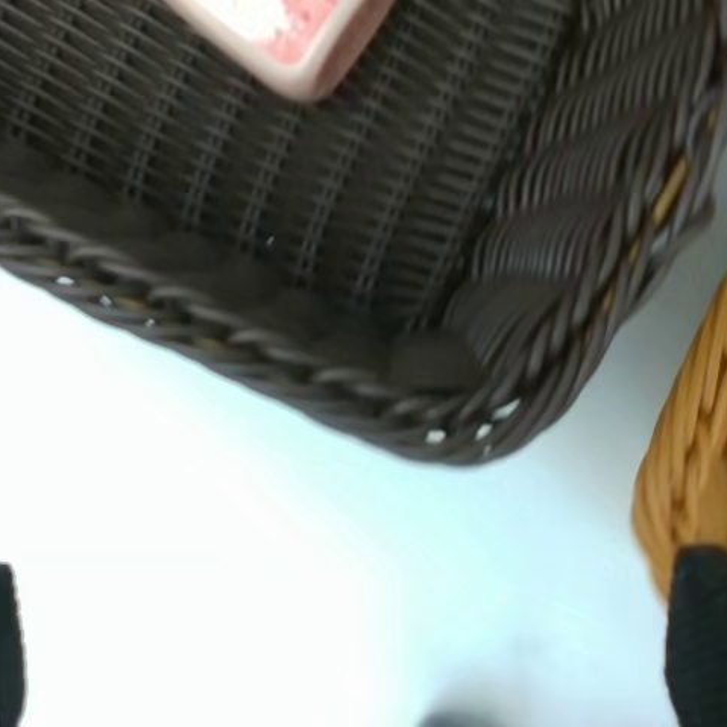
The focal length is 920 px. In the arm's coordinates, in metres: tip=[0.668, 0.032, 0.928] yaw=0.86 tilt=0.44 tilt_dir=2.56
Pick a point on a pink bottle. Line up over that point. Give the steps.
Pink bottle: at (301, 44)
Where the gripper would land: (338, 478)
Error right in the picture ≈ -0.010 m
Error up in the picture ≈ 0.123 m
Picture right, in the arm's axes = (cos(yaw), sin(yaw)) = (cos(0.86), sin(0.86)) = (0.652, 0.758)
Picture up, in the arm's axes = (-sin(yaw), cos(yaw)) = (-0.758, 0.652)
Move = error right × picture right + error up × picture up = -0.010 × (0.652, 0.758) + 0.123 × (-0.758, 0.652) = (-0.100, 0.073) m
Target = tip + move = (0.668, 0.032) + (-0.100, 0.073) = (0.568, 0.105) m
Length of the move = √((-0.100)² + 0.073²) = 0.124 m
Lined up to begin with (within 0.02 m)? 0.124 ≥ 0.02, so no
